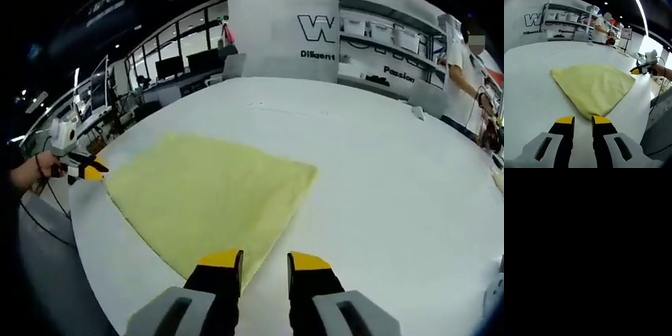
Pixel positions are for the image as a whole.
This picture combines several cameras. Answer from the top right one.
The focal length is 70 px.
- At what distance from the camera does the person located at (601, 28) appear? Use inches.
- About 47.9 in
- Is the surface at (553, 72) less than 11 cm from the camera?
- No
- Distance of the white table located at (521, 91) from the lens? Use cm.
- About 14.4 cm
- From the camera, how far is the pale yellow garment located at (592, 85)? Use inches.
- About 9.2 in
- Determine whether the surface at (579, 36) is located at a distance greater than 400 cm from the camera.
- No
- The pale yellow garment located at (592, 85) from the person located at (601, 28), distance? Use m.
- About 1.558 m
